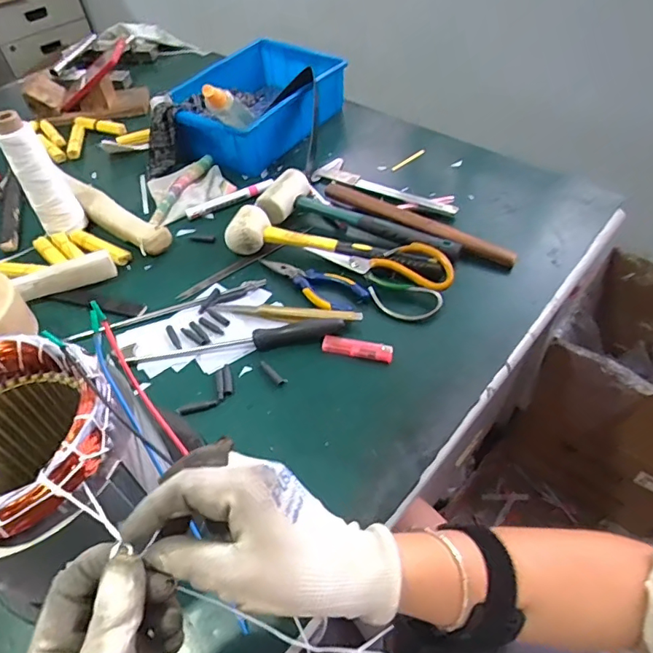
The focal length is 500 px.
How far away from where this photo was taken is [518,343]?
0.582 meters

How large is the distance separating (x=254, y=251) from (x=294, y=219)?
117 mm

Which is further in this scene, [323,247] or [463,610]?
[323,247]

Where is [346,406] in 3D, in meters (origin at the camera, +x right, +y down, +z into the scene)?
(0.021, 0.084, 0.520)

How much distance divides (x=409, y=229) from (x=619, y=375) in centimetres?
55.0

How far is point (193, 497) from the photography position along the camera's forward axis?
263 mm

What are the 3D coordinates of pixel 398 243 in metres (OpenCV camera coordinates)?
(0.098, -0.113, 0.680)

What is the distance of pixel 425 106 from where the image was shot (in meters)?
1.531

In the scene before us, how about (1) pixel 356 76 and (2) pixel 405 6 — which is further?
(1) pixel 356 76

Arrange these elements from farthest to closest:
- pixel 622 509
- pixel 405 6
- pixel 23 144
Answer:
pixel 405 6
pixel 622 509
pixel 23 144

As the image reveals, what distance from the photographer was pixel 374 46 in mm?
1549

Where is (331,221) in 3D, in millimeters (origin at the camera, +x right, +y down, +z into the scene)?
(7, -151, 716)

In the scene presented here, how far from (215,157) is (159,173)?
0.106 m

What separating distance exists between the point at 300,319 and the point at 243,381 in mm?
104

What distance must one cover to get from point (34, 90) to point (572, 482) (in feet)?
4.691

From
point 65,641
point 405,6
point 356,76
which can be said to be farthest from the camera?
point 356,76

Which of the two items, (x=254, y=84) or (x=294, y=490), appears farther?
(x=254, y=84)

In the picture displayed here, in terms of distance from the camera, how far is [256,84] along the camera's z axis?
38.25 inches

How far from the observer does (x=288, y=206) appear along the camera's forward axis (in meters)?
0.704

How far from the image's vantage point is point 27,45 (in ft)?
7.570

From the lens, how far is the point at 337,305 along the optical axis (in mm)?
603

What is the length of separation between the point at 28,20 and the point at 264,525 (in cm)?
280.5

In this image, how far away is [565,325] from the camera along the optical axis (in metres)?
0.998
